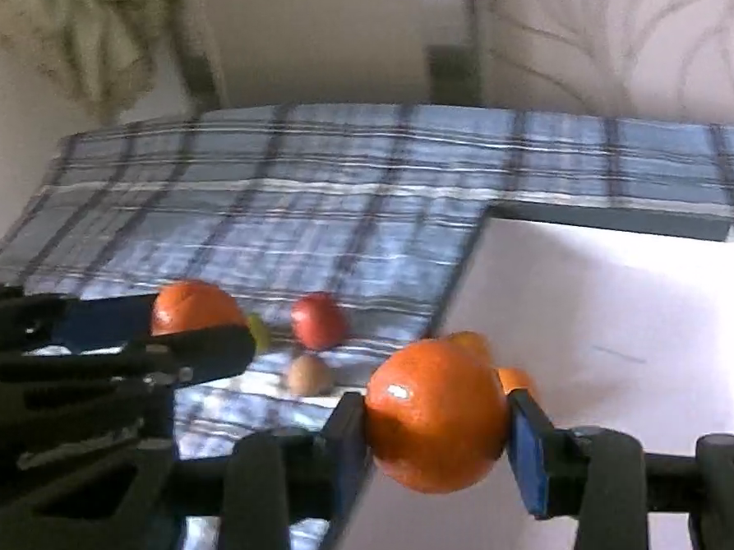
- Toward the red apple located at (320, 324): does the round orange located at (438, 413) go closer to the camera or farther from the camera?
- farther
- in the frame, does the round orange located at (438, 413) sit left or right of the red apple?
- right
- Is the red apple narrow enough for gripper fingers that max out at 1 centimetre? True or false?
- false
